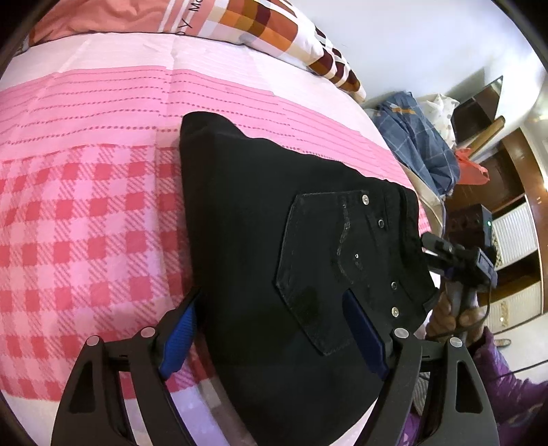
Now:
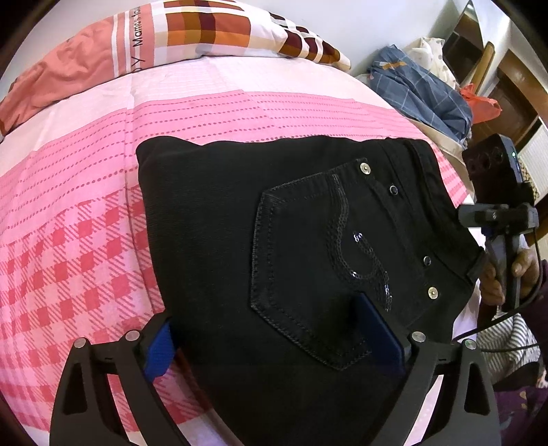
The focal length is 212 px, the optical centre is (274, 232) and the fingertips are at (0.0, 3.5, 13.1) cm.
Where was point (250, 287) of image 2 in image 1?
[277, 268]
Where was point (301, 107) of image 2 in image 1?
[318, 127]
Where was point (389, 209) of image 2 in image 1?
[376, 236]
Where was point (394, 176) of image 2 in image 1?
[384, 212]
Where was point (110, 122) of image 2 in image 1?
[148, 74]
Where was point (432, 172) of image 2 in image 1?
[412, 218]
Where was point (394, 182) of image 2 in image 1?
[383, 217]
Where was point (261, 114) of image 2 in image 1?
[285, 122]
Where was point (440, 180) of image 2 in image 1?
[417, 226]
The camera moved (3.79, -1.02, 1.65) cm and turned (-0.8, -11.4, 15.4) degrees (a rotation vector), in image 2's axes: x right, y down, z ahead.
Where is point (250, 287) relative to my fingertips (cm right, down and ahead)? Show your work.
Same point in image 1: (277, 268)
Lens distortion: small
Without the rotation = (277, 268) rotated by (0.8, 11.4, -15.4) degrees = (329, 258)
Disparity in x = 329 − 250 = 79 px
Pixels from centre = 329 − 274 = 55 px
Depth = (focal length × move right − pixels from centre × move ahead) / disparity = (212 × 3.79 − 55 × 1.65) / 79 = (803.48 − 90.75) / 79 = 712.73 / 79 = 9.0 cm
Right of the camera = (x − centre x) × depth / focal length = (250 − 274) × 9.0 / 212 = -1.0 cm
Down from the camera = (y − centre y) × depth / focal length = (287 − 232) × 9.0 / 212 = 2.3 cm
From the fingertips = (right, down, depth) − fingertips = (-1.0, 2.3, 9.0) − (0.0, 3.5, 13.1) = (-1.0, -1.2, -4.1) cm
Between the fingers? no
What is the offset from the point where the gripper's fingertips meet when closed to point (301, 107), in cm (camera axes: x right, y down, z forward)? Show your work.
Same point in image 1: (318, 127)
Lens distortion: too large to triangulate
Estimated depth ≈ 25.3 cm
Right of the camera ≈ 3.8 cm
Down from the camera ≈ -17.1 cm
From the fingertips = (right, down, depth) − fingertips = (3.8, -17.1, 25.3) − (0.0, 3.5, 13.1) = (3.8, -20.6, 12.2) cm
Between the fingers? no
